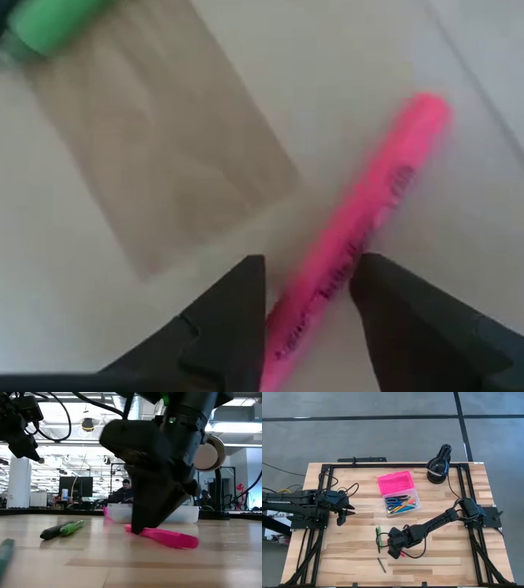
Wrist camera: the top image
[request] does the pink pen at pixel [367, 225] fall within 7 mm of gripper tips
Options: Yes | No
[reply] No
